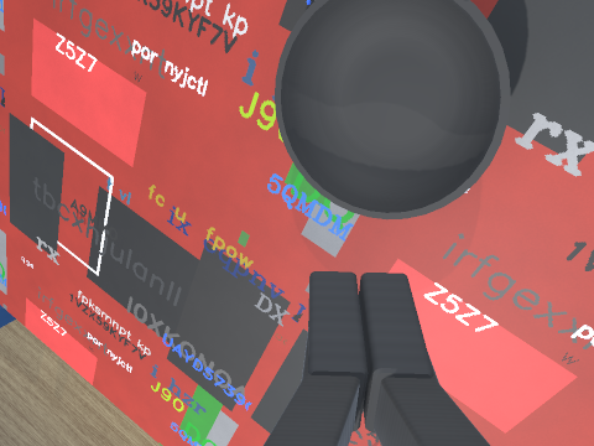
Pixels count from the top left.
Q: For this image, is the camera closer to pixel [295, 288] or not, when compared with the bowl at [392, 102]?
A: nope
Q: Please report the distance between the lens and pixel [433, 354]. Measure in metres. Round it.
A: 0.23 m from the camera.
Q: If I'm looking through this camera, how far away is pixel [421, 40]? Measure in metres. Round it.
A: About 0.17 m.
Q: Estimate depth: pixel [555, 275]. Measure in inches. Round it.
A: Somewhere near 7 in.
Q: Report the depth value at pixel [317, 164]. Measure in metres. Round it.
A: 0.20 m or so.
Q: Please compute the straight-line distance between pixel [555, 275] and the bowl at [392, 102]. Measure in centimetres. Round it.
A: Looks like 10 cm.
